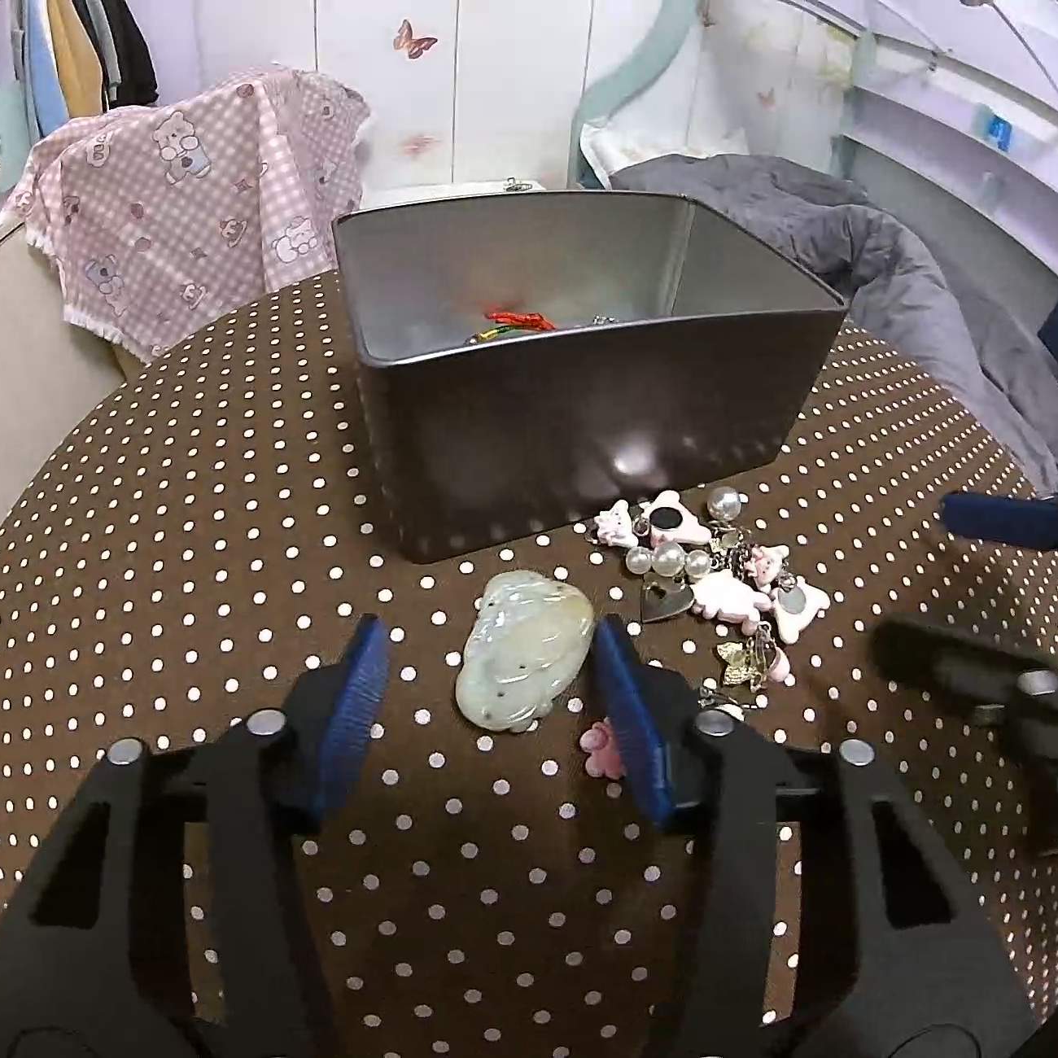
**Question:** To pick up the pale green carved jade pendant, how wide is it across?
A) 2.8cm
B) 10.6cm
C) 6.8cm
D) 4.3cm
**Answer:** A)

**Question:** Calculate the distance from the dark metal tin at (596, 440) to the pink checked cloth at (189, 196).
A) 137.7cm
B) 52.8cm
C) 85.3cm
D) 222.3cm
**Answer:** C)

